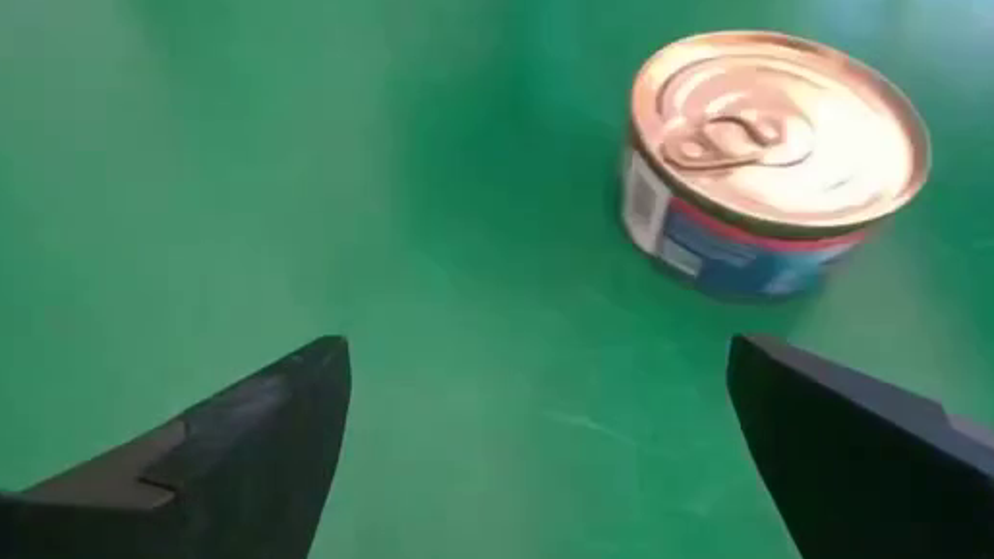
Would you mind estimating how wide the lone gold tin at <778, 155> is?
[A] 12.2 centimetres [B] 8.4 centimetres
[B]
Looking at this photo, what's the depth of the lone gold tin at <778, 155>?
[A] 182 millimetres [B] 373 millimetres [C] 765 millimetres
[A]
